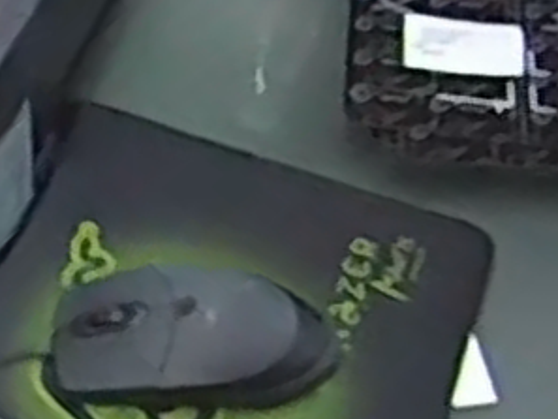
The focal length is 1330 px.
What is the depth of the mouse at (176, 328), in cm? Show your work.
Opposite edges: (51, 339), (340, 348)
True size ≈ 11.6 cm
Size in the image = √((340 − 51)² + (348 − 339)²) = 289 px
Depth = focal length × true size / size in the image = 1330 × 11.6 / 289 = 53.4 cm
